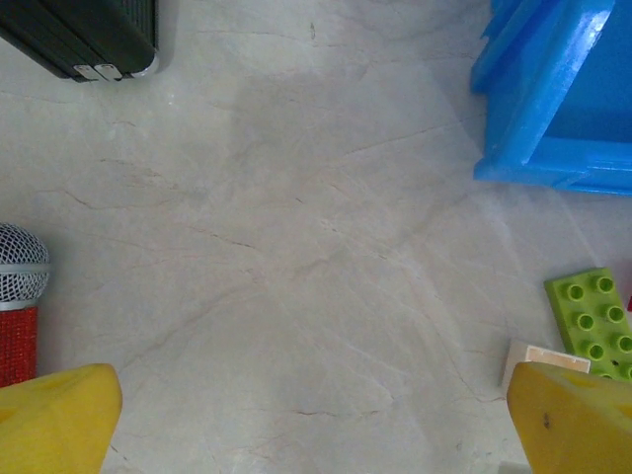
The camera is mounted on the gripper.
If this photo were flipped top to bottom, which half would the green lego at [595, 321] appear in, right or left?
Right
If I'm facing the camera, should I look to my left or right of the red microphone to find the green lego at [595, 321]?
Left
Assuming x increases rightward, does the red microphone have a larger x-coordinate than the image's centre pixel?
No
